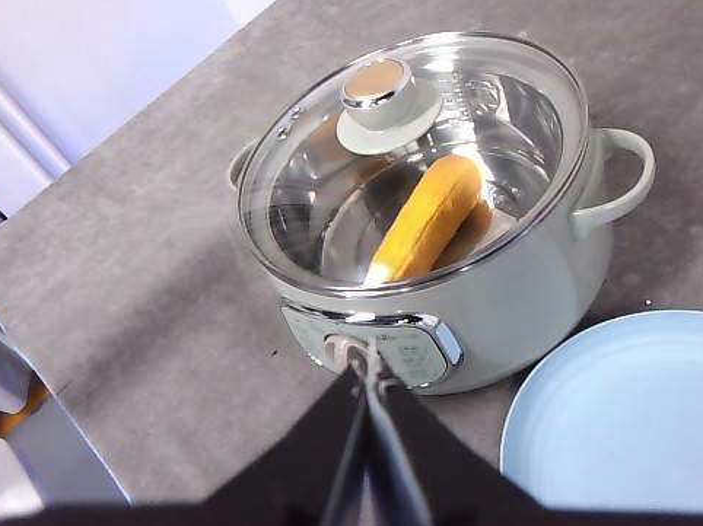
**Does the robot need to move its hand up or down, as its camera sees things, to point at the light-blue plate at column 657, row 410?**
down

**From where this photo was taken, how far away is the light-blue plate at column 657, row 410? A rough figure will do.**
16 inches

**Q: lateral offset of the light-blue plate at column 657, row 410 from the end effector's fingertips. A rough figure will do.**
right 7 inches

